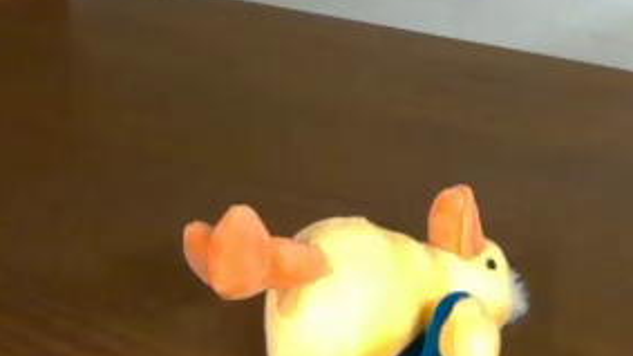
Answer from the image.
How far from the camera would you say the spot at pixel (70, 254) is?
That's 40 cm.
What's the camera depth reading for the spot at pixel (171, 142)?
Looks like 49 cm.
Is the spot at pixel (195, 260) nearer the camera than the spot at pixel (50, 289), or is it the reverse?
The spot at pixel (195, 260), I think.
